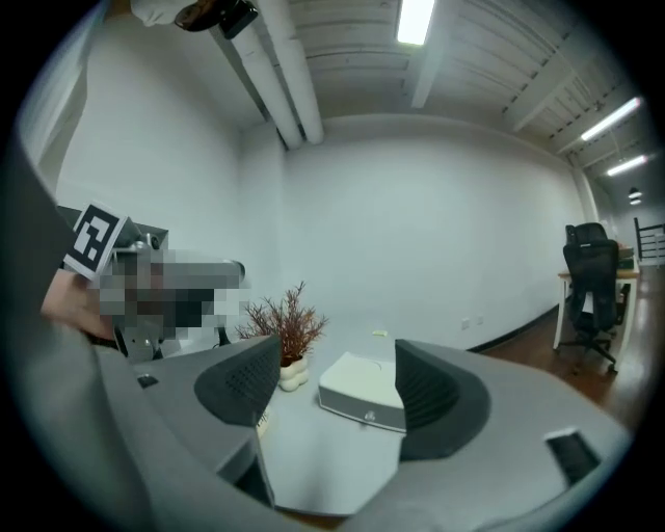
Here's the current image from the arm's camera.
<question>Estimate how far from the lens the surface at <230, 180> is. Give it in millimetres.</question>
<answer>~1087 mm</answer>
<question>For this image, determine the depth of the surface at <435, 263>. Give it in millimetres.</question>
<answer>~1187 mm</answer>
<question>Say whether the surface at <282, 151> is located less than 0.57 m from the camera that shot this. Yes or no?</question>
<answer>No</answer>
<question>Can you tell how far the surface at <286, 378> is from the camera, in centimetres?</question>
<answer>~34.7 cm</answer>
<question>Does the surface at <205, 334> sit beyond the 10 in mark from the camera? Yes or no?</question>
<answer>Yes</answer>
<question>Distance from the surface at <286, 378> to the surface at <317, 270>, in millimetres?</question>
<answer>~1011 mm</answer>
